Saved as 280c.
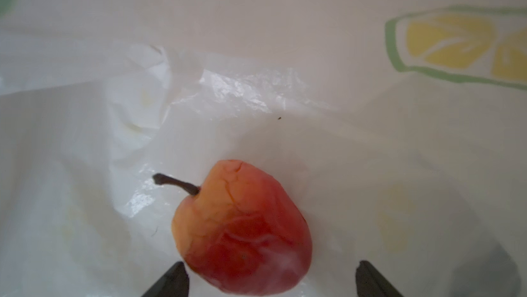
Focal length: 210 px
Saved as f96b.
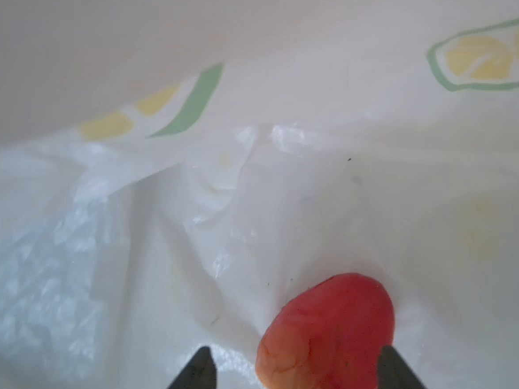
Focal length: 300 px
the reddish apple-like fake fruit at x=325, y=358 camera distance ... 13.2 centimetres
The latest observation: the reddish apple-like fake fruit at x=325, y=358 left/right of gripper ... right
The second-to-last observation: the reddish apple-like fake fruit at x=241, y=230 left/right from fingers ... left by 1.1 centimetres
